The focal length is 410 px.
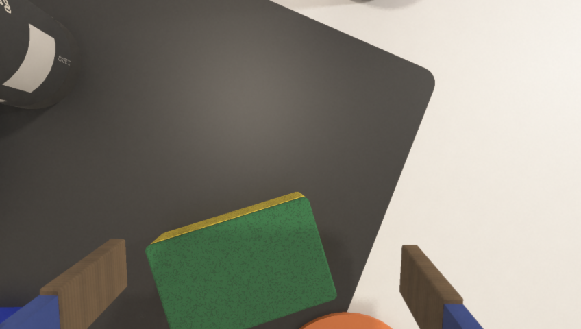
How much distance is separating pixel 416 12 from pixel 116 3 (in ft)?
0.636

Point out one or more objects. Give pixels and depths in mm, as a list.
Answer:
- sponge [242, 266]: 224 mm

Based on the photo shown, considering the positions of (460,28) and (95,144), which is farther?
(460,28)

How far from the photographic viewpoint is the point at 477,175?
278mm

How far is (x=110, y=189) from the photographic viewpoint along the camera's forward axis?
25.5cm

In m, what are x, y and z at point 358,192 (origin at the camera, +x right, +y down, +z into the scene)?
(0.045, 0.018, 0.270)

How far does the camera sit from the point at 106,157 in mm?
255

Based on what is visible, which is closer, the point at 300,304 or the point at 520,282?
the point at 300,304

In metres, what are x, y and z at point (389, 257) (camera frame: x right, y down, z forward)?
(0.067, 0.063, 0.274)

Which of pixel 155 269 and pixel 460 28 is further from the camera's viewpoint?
pixel 460 28

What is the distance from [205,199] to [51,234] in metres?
0.097

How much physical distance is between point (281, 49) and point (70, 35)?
0.129 meters

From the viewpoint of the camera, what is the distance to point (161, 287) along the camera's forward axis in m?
0.220

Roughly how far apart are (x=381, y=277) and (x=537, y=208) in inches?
4.73

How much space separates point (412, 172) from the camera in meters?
0.274

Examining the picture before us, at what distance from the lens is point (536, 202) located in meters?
0.283

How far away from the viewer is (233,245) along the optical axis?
223mm

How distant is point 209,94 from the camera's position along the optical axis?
260 millimetres
